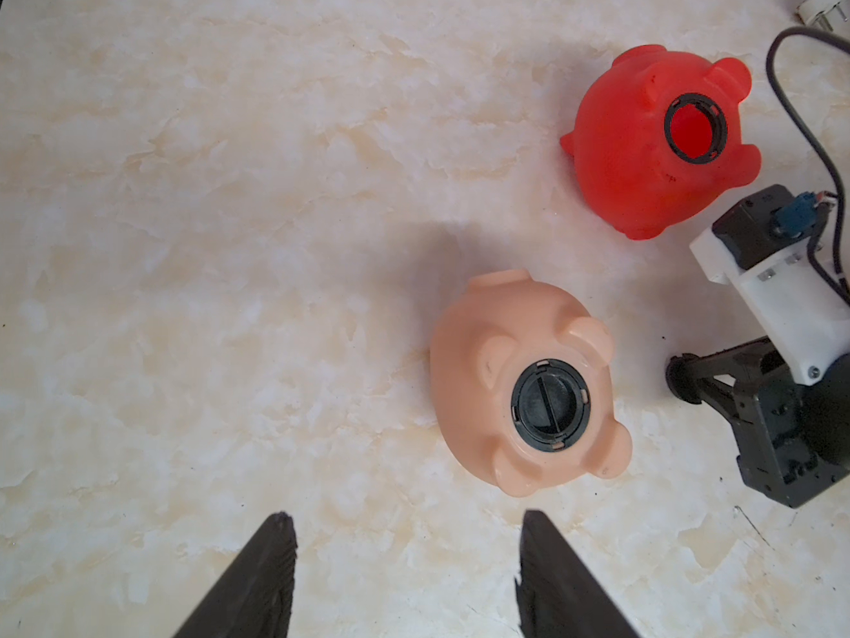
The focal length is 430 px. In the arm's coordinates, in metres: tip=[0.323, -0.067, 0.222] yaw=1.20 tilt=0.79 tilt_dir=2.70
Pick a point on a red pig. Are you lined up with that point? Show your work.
Red pig: at (657, 150)
Spot straight below the gripper: (382, 478)
Offset right in the image ≈ 0.169 m
Offset up in the image ≈ 0.184 m
Image right, in the arm's axes = (cos(yaw), sin(yaw)) = (cos(1.20), sin(1.20)) = (0.362, 0.932)
Image up, in the arm's axes = (-sin(yaw), cos(yaw)) = (-0.932, 0.362)
Move = offset right × image right + offset up × image up = 0.169 × (0.362, 0.932) + 0.184 × (-0.932, 0.362) = (-0.110, 0.224) m
New position = tip + move = (0.323, -0.067) + (-0.110, 0.224) = (0.213, 0.157) m
Distance to move = √((-0.110)² + 0.224²) = 0.250 m
Lined up (within 0.02 m)? 0.250 ≥ 0.02, so no
